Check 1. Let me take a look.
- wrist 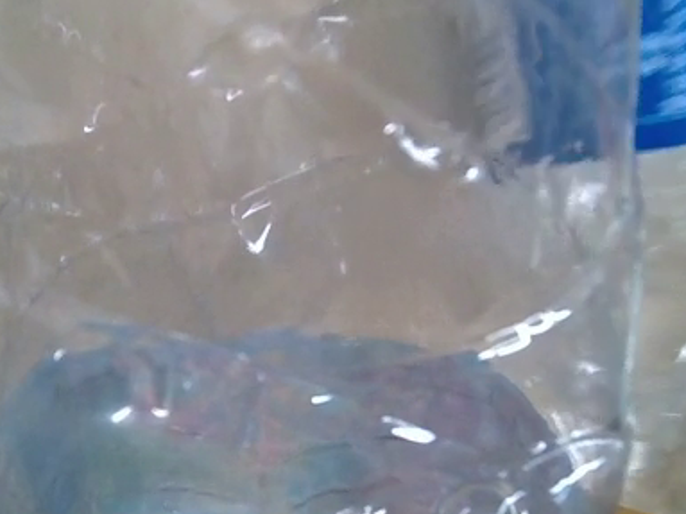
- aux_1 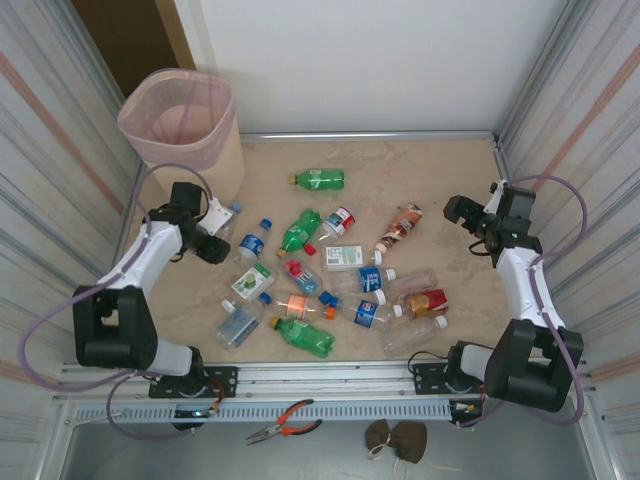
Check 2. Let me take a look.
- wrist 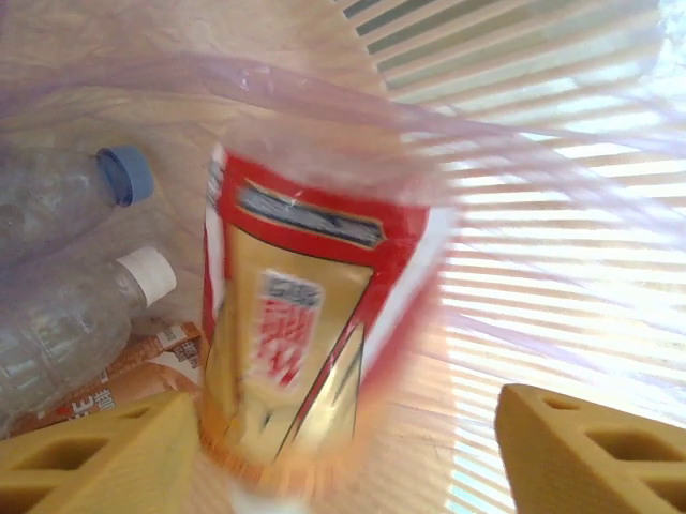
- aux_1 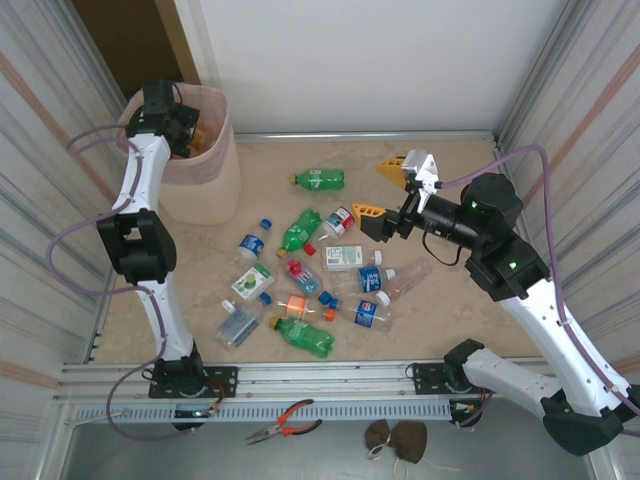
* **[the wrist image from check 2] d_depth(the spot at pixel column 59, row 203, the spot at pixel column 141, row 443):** 15 centimetres
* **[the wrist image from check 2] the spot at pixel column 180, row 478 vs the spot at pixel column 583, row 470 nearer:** the spot at pixel column 583, row 470
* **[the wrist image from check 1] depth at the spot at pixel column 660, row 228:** 17 centimetres
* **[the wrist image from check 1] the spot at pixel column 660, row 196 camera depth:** 16 centimetres
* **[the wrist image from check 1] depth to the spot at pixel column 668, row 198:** 16 centimetres
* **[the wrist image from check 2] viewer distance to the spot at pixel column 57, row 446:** 7 centimetres
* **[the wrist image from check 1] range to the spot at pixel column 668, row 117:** 11 centimetres
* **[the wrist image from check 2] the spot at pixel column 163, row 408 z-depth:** 8 centimetres
